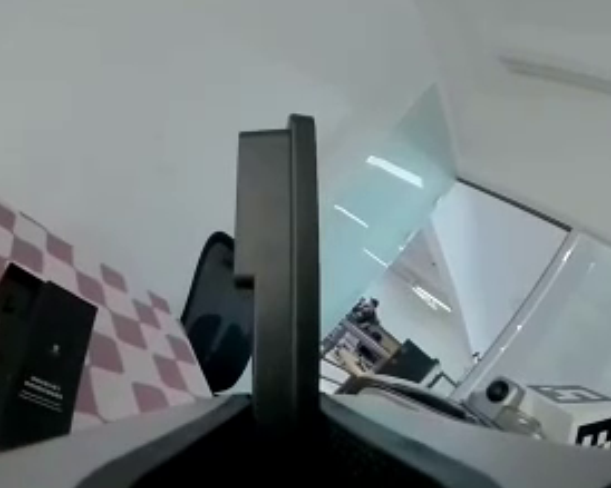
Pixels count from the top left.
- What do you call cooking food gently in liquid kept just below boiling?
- Simmering.
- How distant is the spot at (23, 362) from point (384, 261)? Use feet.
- 7.1 feet
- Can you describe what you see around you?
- A dark gripper stands upright in the middle of my view, with a pale wall or ceiling behind it. On the left there's a black box beside a pink and white checked surface, and on the right I can see glass panels, some clutter and a white item with black markings. The whole view looks tilted.
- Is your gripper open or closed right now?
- It looks closed.
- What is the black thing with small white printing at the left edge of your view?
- A black box.
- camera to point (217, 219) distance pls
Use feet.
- 4.7 feet
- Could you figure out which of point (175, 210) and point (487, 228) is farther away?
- point (487, 228)
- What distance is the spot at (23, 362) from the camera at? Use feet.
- 0.8 feet
